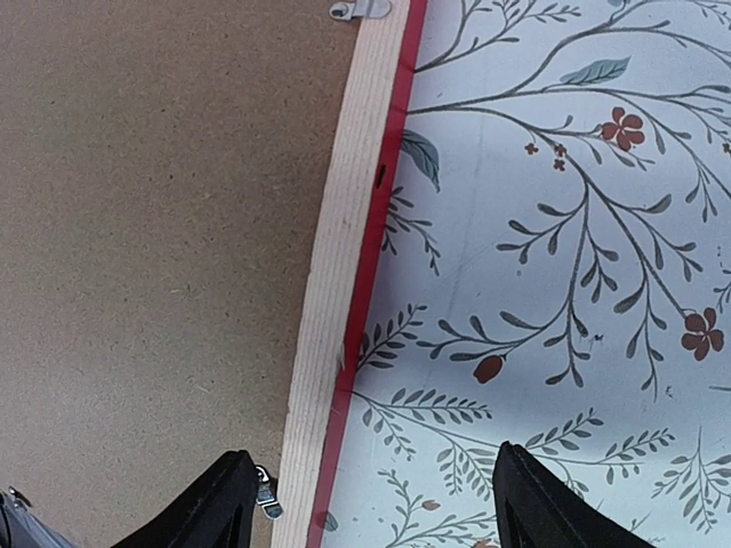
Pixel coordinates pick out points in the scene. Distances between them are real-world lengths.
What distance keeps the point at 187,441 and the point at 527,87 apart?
19.7 cm

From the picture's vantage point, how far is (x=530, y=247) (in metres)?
0.118

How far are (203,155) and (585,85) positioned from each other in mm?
145

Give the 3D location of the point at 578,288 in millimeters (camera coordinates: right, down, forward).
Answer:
(68, 5, 113)

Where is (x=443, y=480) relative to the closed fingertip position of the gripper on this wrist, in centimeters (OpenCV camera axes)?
(2.7, 2.5, 3.6)

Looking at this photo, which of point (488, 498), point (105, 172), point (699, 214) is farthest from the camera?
point (105, 172)

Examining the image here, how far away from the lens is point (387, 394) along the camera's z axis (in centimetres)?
13.5

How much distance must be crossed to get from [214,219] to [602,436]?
164 mm

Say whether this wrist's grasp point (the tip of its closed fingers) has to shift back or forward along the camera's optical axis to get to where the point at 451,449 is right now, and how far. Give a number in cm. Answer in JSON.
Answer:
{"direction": "forward", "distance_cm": 3.5}

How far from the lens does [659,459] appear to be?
0.103m

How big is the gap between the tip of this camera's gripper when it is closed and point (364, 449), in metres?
0.048

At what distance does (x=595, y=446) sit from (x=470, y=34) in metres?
0.154

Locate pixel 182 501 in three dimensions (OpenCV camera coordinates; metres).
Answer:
(-0.039, 0.048, 0.065)

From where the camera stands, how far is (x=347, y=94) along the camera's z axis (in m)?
0.123

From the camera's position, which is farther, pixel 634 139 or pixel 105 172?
pixel 105 172

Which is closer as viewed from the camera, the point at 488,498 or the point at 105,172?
the point at 488,498

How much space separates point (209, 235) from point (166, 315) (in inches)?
1.62

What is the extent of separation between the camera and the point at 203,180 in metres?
0.142

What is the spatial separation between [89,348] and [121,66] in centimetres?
15.0

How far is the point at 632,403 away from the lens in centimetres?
10.7

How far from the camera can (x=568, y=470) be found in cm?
11.4

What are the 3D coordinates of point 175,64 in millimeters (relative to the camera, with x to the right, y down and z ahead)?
(-87, -94, 145)

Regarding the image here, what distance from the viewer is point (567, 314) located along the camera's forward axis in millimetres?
115

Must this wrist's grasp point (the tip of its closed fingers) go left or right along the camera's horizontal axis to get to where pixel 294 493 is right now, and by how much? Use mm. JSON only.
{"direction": "left", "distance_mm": 31}

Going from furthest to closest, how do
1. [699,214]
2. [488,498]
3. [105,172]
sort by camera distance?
[105,172] → [488,498] → [699,214]

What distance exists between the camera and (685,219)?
0.100 metres
